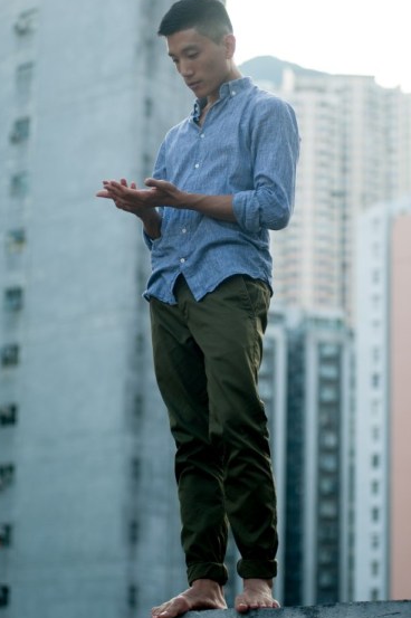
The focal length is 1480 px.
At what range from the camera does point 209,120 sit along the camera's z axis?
438 centimetres

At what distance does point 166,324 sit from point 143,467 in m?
37.8

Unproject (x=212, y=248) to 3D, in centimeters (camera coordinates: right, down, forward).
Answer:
(2, -17, 420)

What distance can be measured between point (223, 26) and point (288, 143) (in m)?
0.40

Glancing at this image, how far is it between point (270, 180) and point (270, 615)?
1185mm

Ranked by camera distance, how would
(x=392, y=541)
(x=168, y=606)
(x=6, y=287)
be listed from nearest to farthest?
(x=168, y=606) < (x=6, y=287) < (x=392, y=541)

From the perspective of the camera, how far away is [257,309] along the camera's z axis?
4132 millimetres

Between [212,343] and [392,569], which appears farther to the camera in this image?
[392,569]

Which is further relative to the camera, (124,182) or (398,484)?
(398,484)

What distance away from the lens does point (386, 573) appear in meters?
76.1

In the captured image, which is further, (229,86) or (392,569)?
(392,569)

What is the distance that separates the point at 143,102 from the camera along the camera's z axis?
4389 centimetres

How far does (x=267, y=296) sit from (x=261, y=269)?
0.08m

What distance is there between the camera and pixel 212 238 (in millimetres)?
4192

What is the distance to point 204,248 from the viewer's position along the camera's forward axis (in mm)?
4213

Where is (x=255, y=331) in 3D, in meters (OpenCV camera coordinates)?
(0.14, 0.06, 4.12)

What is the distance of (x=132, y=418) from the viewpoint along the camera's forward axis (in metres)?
41.7

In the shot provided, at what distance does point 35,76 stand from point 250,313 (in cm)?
4514

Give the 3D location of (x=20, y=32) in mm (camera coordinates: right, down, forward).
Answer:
(-6190, -9237, 49490)

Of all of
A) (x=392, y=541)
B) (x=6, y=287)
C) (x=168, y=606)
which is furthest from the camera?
(x=392, y=541)

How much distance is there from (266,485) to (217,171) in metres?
0.94

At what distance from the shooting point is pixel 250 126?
424 cm

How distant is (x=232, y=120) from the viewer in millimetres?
4288
